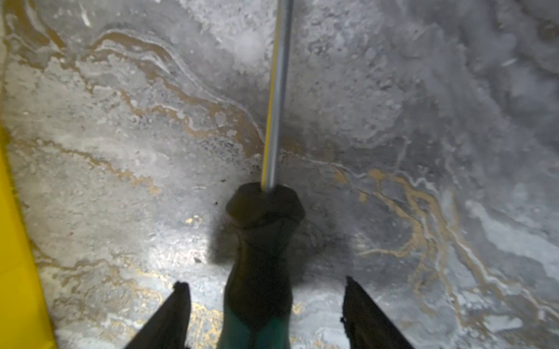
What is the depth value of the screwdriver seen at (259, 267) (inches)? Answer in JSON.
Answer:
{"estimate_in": 3.4}
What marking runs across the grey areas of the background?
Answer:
Irregular brown and whitish veins
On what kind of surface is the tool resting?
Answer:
A grey, stone-like surface
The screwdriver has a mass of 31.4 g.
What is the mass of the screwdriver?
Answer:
31.4 g
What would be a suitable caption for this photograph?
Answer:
A dark-handled screwdriver between gripper fingers
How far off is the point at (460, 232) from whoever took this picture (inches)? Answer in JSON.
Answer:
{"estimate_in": 4.2}
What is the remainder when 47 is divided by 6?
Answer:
5
